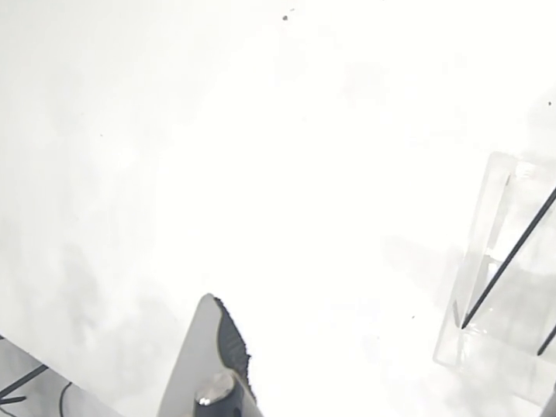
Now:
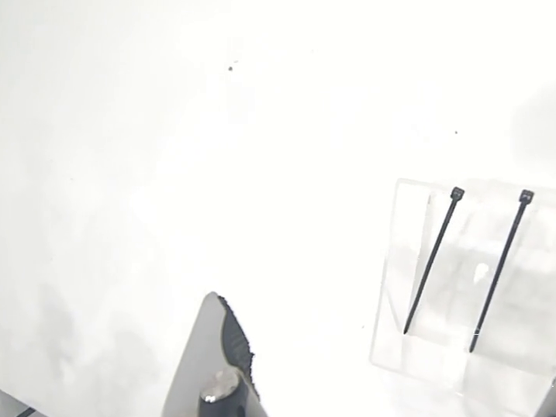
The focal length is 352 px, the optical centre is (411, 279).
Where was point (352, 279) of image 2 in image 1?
[408, 264]
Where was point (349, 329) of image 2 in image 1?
[399, 317]
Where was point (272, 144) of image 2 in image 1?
[328, 107]
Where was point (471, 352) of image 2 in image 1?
[540, 355]
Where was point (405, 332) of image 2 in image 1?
[463, 327]
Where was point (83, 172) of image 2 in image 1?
[114, 128]
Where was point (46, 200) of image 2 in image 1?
[74, 156]
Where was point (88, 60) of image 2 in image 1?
[125, 2]
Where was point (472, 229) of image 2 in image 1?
out of view
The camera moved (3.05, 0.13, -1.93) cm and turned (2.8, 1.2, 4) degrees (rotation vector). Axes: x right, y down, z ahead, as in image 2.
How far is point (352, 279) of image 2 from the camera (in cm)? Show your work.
Match in image 1: (408, 264)
Lens distortion: small
Corrected for the turn = (408, 264) rotated by (-2.8, -1.2, -4) degrees = (400, 282)
Parallax in x = 400 - 352 = 48 px
Pixels from centre = 400 - 411 = -11 px
Depth = (focal length * move right - pixels from centre * move ahead) / parallax = (352 * 3.05 - (-11) * (-1.93)) / 48 = (1073.6 - 21.23) / 48 = 1052.37 / 48 = 21.9 cm
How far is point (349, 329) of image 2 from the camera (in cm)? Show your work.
Match in image 1: (399, 317)
Lens distortion: small
Corrected for the turn = (399, 317) rotated by (-2.8, -1.2, -4) degrees = (395, 336)
Parallax in x = 395 - 349 = 46 px
Pixels from centre = 395 - 411 = -16 px
Depth = (focal length * move right - pixels from centre * move ahead) / parallax = (352 * 3.05 - (-16) * (-1.93)) / 46 = (1073.6 - 30.88) / 46 = 1042.72 / 46 = 22.7 cm
